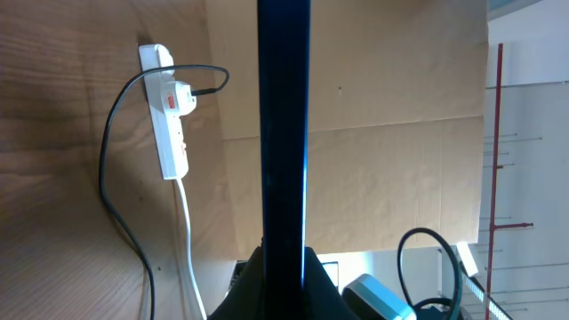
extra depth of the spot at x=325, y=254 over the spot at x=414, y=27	16.2 cm.
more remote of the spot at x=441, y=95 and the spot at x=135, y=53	The spot at x=441, y=95.
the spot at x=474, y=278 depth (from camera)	326.7 cm.
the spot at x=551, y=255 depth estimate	318.8 cm.
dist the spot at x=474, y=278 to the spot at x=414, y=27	349.8 cm.
